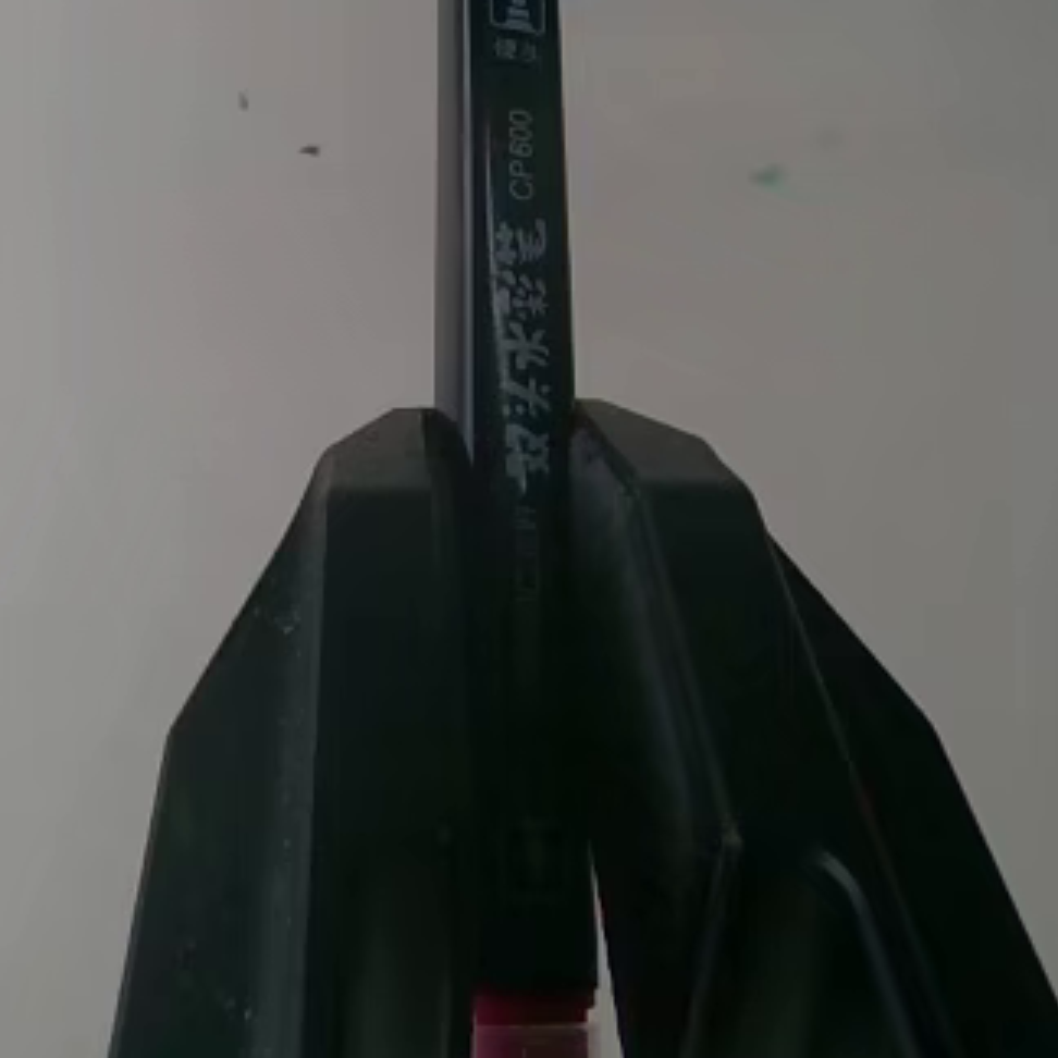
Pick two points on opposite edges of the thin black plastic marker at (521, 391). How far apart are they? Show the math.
True span ≈ 1.0 cm
Edges: (438, 394), (572, 390)
Span in the image = √((572 - 438)² + (394 - 390)²) = 134 px
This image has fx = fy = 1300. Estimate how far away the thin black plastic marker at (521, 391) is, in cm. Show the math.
Depth = focal length × true span / span in the image = 1300 × 1.0 / 134 = 9.7 cm
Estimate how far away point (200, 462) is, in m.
0.202
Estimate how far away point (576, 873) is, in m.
0.078
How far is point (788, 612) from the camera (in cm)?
6.9
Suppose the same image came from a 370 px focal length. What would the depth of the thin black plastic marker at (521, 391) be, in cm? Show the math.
Depth = focal length × true span / span in the image = 370 × 1.0 / 134 = 2.8 cm
